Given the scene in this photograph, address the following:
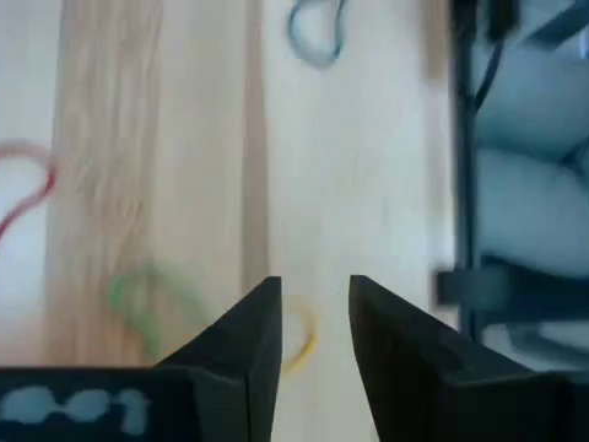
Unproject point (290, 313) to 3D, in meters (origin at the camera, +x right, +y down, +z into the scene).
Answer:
(-0.002, 0.049, 0.211)

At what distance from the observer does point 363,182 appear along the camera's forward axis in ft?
0.777

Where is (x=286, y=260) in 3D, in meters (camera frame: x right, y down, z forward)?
(-0.004, 0.021, 0.214)

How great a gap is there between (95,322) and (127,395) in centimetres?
16.4

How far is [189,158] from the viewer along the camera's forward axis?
20.0cm

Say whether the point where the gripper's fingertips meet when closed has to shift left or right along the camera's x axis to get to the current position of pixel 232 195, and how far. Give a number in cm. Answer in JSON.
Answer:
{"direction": "left", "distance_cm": 3.9}

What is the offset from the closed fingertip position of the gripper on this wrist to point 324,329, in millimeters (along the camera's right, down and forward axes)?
(9, 39, 108)

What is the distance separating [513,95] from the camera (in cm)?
29.5

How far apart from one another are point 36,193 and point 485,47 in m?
0.293

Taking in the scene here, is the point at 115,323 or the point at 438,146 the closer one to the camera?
the point at 115,323

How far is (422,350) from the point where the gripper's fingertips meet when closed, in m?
0.046

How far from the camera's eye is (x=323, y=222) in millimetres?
224

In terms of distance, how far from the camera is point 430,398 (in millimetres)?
63

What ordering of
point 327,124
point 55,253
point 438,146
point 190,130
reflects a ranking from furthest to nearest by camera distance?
point 438,146 → point 327,124 → point 190,130 → point 55,253

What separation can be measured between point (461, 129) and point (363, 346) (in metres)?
0.221

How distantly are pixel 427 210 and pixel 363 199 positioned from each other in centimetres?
4.7

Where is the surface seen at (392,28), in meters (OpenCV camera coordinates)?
(0.062, -0.123, 0.257)

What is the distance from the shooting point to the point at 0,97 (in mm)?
171

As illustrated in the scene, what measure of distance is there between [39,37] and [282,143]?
0.411 ft

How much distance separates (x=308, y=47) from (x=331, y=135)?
0.053 m

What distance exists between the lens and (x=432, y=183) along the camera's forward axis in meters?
0.256

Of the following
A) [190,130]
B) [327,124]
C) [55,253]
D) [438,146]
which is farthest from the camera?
[438,146]

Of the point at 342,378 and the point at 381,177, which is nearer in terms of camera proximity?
the point at 342,378

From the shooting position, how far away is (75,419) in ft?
0.114

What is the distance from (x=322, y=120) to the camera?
231 millimetres

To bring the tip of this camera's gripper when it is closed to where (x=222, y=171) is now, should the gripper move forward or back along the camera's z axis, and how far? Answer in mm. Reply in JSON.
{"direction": "forward", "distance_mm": 96}

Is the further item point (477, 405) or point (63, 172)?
point (63, 172)
